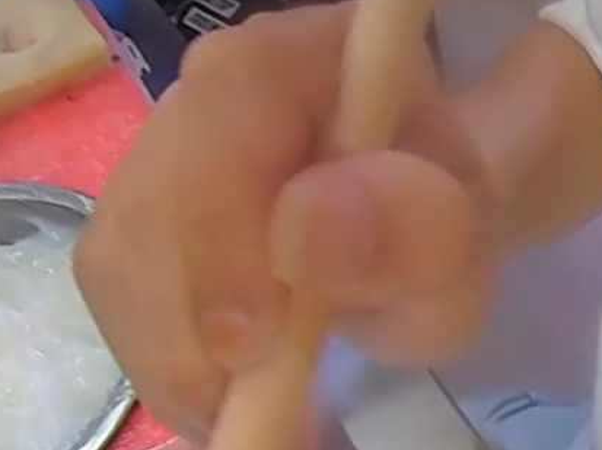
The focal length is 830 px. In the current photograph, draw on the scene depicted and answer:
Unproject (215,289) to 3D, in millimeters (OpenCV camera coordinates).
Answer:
(-13, 10, 123)

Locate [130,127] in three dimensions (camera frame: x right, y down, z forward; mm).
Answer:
(-82, -47, 393)

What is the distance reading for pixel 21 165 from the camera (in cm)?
38.4

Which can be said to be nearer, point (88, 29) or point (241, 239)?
point (241, 239)

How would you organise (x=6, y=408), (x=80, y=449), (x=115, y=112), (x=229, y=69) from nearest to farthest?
(x=229, y=69) → (x=80, y=449) → (x=6, y=408) → (x=115, y=112)

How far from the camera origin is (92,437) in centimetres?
28.5

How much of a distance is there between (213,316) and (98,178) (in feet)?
0.86

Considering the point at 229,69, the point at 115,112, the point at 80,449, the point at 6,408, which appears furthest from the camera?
the point at 115,112

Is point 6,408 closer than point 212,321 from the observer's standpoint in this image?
No

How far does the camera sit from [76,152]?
38.7 cm

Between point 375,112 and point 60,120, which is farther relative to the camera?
point 60,120

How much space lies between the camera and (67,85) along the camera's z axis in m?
0.41

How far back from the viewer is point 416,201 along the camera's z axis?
0.12 metres

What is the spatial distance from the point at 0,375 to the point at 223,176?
240mm

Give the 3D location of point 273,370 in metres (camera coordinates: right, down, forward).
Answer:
(-0.004, 0.022, 0.127)

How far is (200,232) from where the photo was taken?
0.401 ft

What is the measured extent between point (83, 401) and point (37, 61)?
185mm

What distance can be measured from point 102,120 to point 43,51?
0.05 m

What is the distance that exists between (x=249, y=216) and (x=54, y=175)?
281 millimetres

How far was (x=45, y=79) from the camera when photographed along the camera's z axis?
0.40m

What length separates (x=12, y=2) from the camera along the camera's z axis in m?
0.44

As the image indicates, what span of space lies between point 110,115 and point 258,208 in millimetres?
293

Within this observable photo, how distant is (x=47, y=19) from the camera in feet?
1.39
